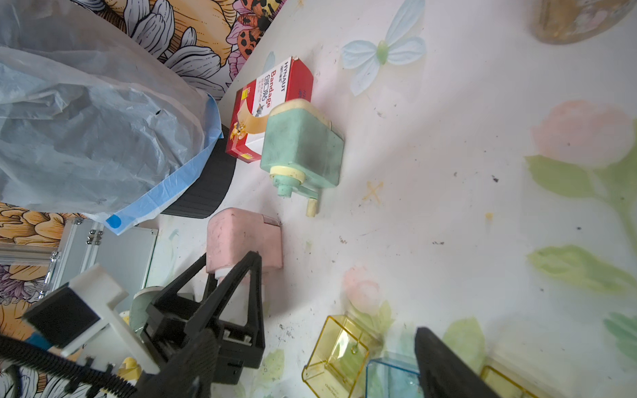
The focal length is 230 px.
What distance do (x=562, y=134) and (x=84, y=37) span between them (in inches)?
17.69

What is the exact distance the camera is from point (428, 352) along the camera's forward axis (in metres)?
0.082

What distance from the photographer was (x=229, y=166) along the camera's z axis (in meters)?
0.411

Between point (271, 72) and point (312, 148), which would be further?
point (271, 72)

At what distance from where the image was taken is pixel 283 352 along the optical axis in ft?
0.840

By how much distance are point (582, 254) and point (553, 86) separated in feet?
0.346

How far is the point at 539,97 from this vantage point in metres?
0.166

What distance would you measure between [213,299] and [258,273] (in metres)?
0.045

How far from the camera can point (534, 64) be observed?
17.2cm

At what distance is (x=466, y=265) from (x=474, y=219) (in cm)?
3.3

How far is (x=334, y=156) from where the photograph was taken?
248 millimetres

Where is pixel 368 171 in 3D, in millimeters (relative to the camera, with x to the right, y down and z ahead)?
(51, -26, 238)

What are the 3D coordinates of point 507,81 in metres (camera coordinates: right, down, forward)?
(0.144, -0.083, 0.180)

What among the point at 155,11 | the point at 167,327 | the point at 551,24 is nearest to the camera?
the point at 551,24

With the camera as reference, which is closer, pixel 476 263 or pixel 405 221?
pixel 476 263

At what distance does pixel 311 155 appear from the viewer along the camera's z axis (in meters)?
0.220

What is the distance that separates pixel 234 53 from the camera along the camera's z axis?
482 millimetres

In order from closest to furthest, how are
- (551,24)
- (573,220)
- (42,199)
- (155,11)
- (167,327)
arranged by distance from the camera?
(573,220) → (551,24) → (167,327) → (42,199) → (155,11)

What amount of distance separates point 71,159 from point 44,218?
22.69 inches

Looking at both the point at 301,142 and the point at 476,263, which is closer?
the point at 476,263

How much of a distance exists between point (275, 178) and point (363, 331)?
0.155 meters

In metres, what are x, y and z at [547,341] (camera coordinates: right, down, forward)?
(0.137, 0.080, 0.136)

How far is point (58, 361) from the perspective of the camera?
0.455ft
